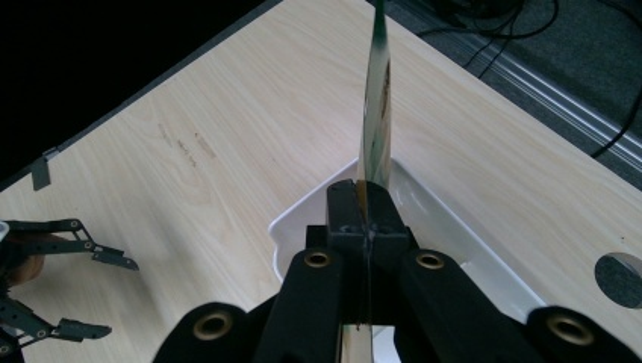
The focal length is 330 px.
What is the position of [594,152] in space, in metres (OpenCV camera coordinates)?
(0.820, -0.088, 0.978)

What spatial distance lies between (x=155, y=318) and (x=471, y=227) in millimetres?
344

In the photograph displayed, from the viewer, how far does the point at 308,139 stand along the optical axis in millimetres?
401

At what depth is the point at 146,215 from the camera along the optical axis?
1.305 ft

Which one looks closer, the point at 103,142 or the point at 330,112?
the point at 330,112

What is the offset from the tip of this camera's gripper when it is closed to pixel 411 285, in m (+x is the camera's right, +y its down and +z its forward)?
(0.009, 0.014, -0.047)

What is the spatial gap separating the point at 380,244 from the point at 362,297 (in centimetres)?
1.4

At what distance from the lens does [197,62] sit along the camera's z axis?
1.597 feet

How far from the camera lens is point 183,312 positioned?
1.133 ft

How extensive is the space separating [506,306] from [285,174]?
0.829ft

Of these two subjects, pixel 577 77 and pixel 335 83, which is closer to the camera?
pixel 335 83

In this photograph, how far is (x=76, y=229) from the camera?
0.939 feet

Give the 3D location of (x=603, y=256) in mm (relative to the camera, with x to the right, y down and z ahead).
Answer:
(265, 71, 306)

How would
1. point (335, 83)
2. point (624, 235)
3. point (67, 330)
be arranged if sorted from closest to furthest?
point (67, 330) < point (624, 235) < point (335, 83)

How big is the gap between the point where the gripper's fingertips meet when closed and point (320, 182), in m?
0.265

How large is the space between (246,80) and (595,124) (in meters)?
1.101

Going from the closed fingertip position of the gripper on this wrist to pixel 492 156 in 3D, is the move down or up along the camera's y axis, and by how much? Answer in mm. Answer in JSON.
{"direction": "up", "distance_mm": 33}

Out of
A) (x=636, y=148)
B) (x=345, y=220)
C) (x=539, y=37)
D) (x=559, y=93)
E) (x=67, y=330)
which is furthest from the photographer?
(x=539, y=37)

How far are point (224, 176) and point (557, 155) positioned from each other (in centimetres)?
37.3

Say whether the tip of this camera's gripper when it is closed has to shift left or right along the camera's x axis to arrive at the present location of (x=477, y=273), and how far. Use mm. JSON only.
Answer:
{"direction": "right", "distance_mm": 121}

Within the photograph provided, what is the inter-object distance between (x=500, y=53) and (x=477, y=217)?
1.067 metres

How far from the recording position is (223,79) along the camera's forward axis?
0.464 m

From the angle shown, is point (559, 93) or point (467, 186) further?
point (559, 93)

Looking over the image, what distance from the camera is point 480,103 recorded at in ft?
1.263

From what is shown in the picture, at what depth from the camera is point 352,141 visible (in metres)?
0.390

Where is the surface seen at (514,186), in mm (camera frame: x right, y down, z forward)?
(202, 6, 342)

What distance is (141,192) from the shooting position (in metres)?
0.411
